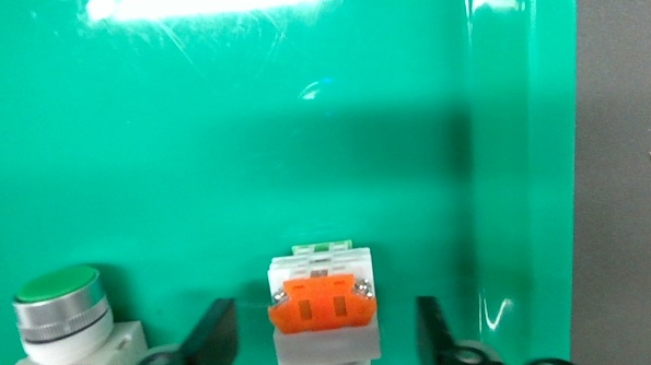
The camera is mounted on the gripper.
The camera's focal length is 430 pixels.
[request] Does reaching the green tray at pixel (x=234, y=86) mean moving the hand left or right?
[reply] left
